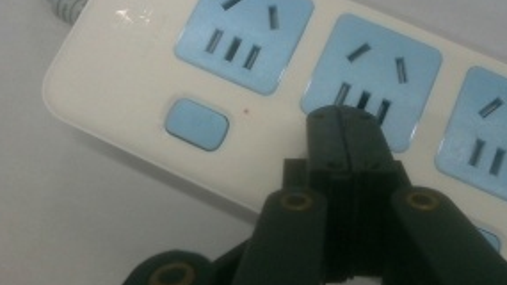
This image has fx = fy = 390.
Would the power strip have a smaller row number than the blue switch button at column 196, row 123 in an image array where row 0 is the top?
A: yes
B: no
A
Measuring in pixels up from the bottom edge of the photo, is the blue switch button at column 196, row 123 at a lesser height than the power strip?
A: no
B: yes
B
